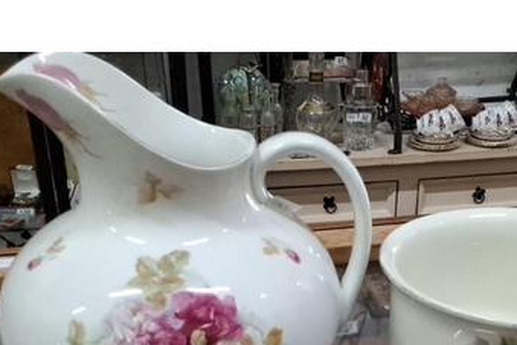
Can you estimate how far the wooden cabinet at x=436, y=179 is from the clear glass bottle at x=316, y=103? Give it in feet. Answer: Around 1.3 ft, point to point.
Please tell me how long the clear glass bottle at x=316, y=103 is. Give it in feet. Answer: I'd put the clear glass bottle at x=316, y=103 at 0.7 ft.
